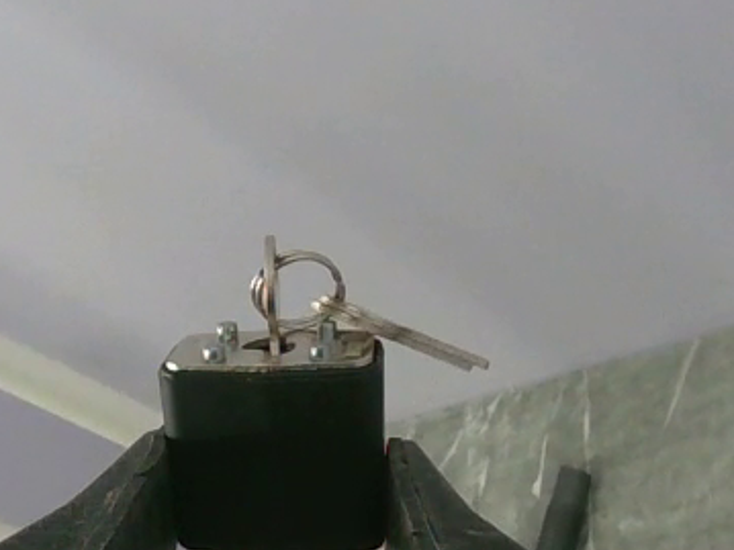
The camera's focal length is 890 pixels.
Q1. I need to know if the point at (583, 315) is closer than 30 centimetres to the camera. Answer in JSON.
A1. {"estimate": false}

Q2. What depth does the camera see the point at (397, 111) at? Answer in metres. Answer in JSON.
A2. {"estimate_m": 0.508}

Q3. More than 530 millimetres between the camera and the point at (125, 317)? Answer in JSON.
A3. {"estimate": true}

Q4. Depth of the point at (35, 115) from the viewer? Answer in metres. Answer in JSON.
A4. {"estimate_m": 0.588}

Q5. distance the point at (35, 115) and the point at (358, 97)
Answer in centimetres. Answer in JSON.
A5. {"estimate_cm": 23.2}

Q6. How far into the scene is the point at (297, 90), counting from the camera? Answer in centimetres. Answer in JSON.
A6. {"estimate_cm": 51.4}

